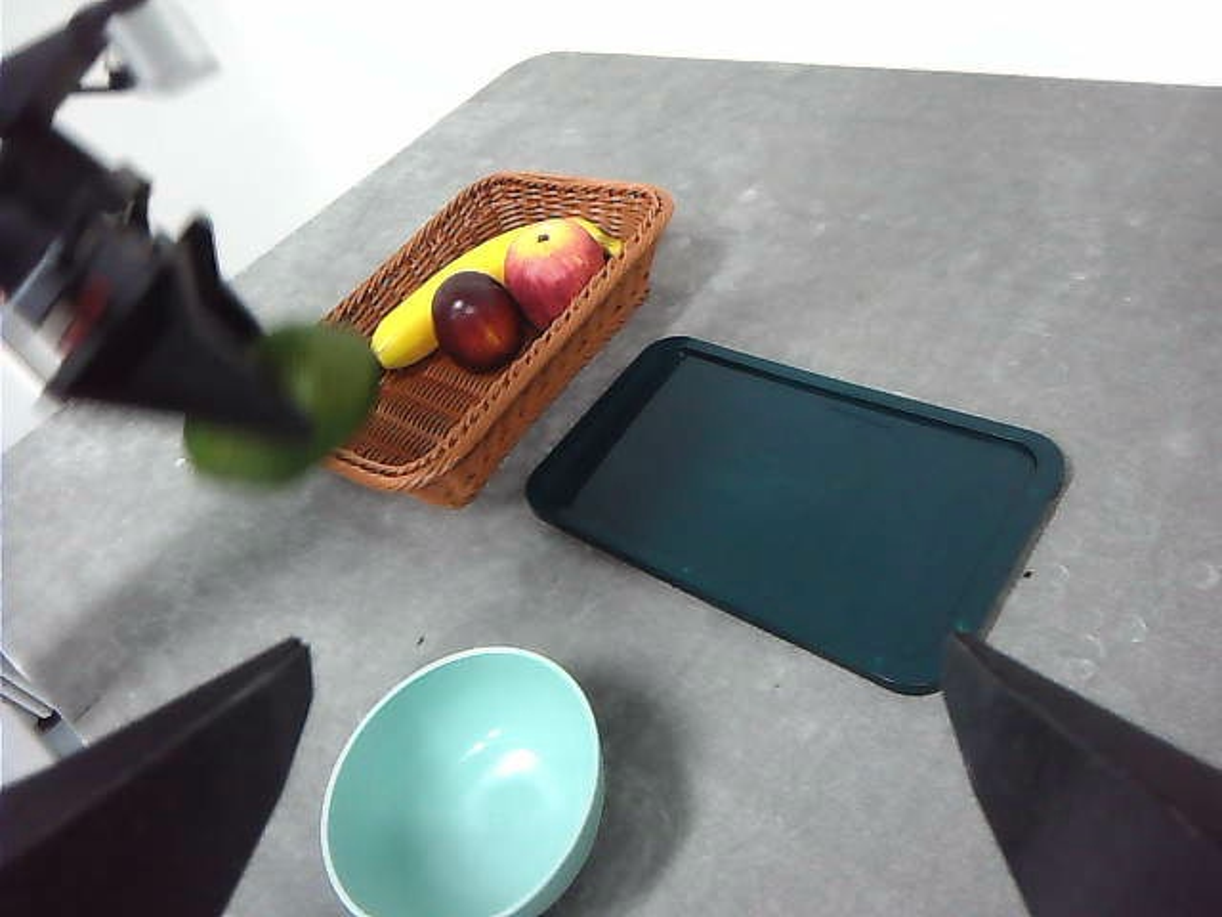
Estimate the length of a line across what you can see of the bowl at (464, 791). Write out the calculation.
Real size ≈ 11.8 cm
Edges: (329, 782), (602, 782)
Apparent size = 602 - 329 = 273 px
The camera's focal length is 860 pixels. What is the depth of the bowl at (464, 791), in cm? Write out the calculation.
Distance = focal length · real size / apparent size = 860 · 11.8 / 273 = 37.2 cm
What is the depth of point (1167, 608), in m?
0.38
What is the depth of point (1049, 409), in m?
0.47
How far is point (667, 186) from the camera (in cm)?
73.5
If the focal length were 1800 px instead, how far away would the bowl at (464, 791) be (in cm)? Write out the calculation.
Distance = focal length · real size / apparent size = 1800 · 11.8 / 273 = 77.8 cm
